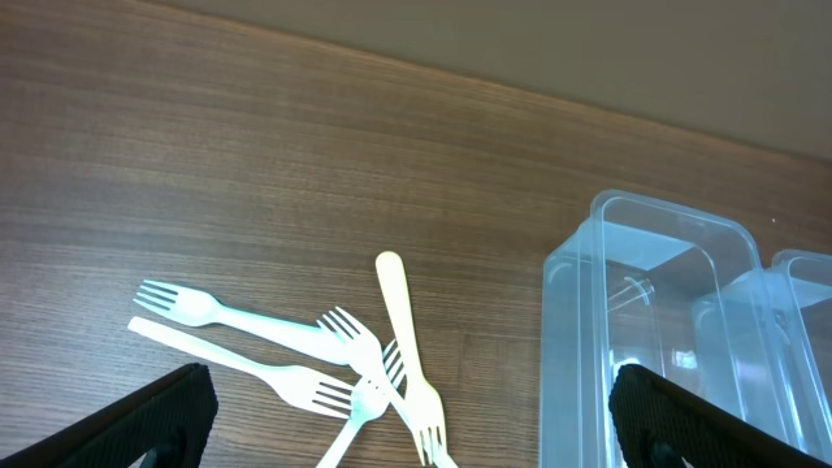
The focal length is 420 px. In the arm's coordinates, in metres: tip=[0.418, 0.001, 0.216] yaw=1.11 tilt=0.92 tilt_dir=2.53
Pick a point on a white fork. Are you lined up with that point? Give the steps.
White fork: at (371, 402)
Spot straight below the gripper: (351, 420)
Error right in the image ≈ 0.013 m
Error up in the image ≈ 0.012 m
Image right, in the arm's axes = (cos(yaw), sin(yaw)) = (cos(1.11), sin(1.11)) = (0.445, 0.896)
Image up, in the arm's axes = (-sin(yaw), cos(yaw)) = (-0.896, 0.445)
Move = error right × image right + error up × image up = 0.013 × (0.445, 0.896) + 0.012 × (-0.896, 0.445) = (-0.005, 0.017) m
Target = tip + move = (0.418, 0.001) + (-0.005, 0.017) = (0.413, 0.018) m
Length of the move = √((-0.005)² + 0.017²) = 0.018 m
Lined up (within 0.02 m)? 0.018 < 0.02, so yes
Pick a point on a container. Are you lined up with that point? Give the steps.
Container: at (642, 271)
Spot straight below the gripper: (351, 420)
Error right in the image ≈ 0.257 m
Error up in the image ≈ 0.130 m
Image right, in the arm's axes = (cos(yaw), sin(yaw)) = (cos(1.11), sin(1.11)) = (0.445, 0.896)
Image up, in the arm's axes = (-sin(yaw), cos(yaw)) = (-0.896, 0.445)
Move = error right × image right + error up × image up = 0.257 × (0.445, 0.896) + 0.130 × (-0.896, 0.445) = (-0.002, 0.288) m
Target = tip + move = (0.418, 0.001) + (-0.002, 0.288) = (0.416, 0.289) m
Length of the move = √((-0.002)² + 0.288²) = 0.288 m
Lined up (within 0.02 m)? 0.288 ≥ 0.02, so no
